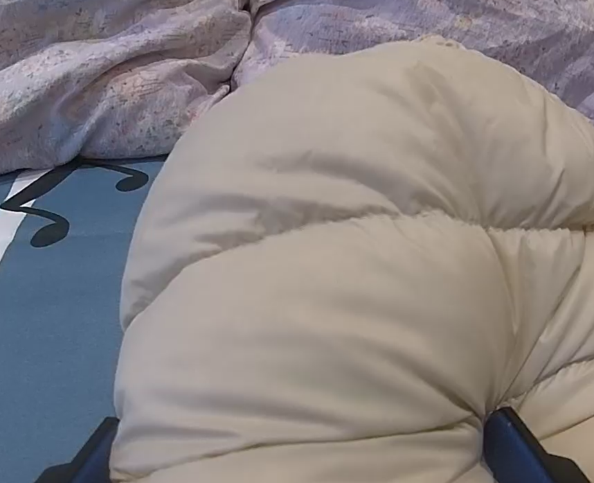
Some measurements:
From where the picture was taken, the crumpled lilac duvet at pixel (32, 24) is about 235 millimeters away.
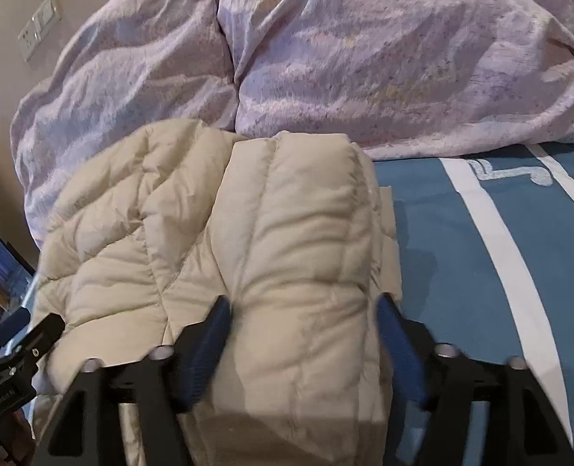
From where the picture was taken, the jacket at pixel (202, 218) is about 138 millimeters away.
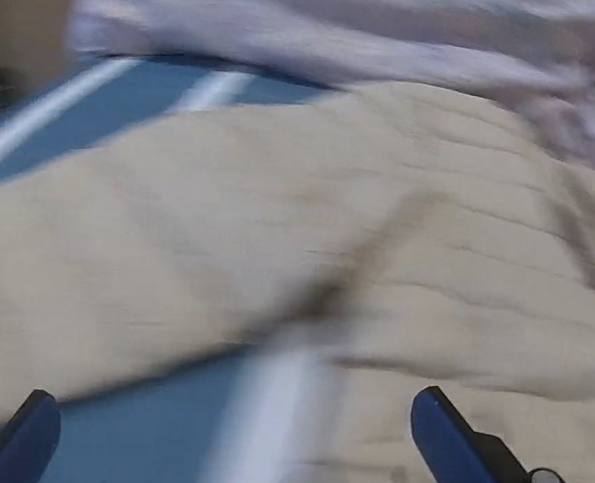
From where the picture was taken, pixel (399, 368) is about 173 millimeters away.
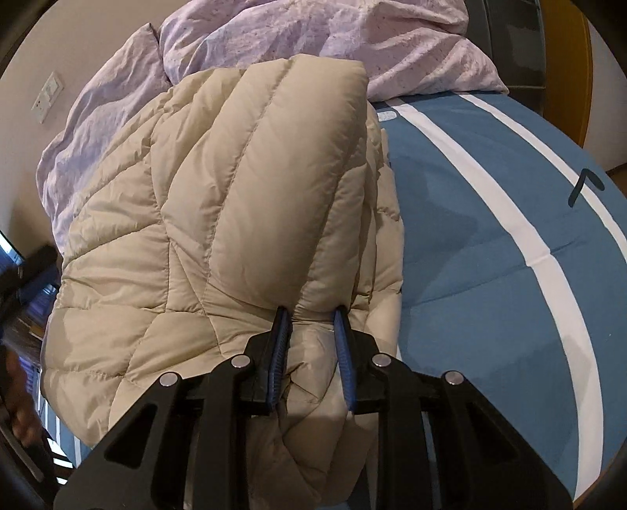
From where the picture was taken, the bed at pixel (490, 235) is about 140 millimeters away.
